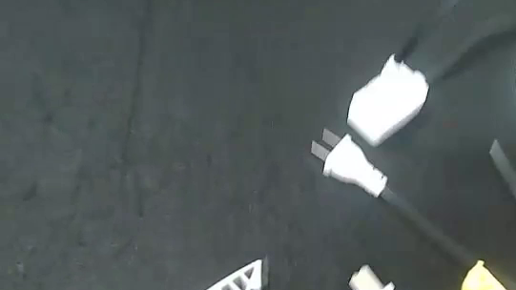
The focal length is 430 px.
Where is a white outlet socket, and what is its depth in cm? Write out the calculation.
Location: (386, 105)
Edges: (368, 82), (408, 121)
Apparent size = √((408 − 368)² + (121 − 82)²) = 56 px
Real size ≈ 3.8 cm
Depth = focal length × real size / apparent size = 430 × 3.8 / 56 = 29.2 cm
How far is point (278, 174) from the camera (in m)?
0.270
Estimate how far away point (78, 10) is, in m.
0.310
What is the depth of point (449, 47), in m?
0.311
